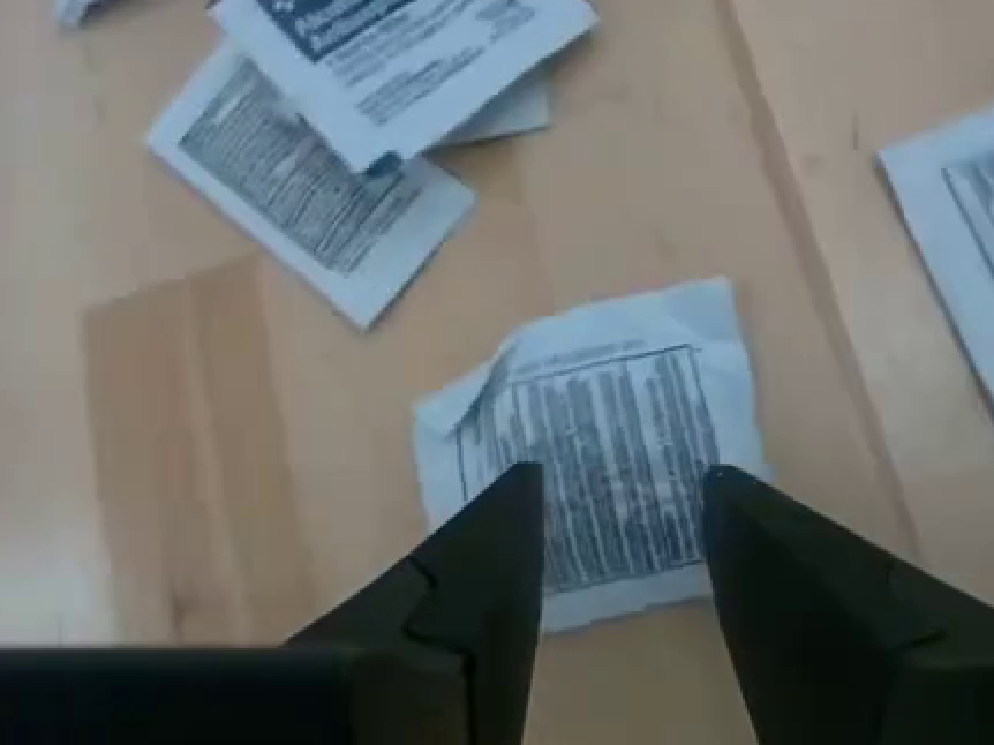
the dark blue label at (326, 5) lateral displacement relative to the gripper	left by 5.2 centimetres
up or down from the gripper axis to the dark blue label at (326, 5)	up
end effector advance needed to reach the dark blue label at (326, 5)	5.3 centimetres
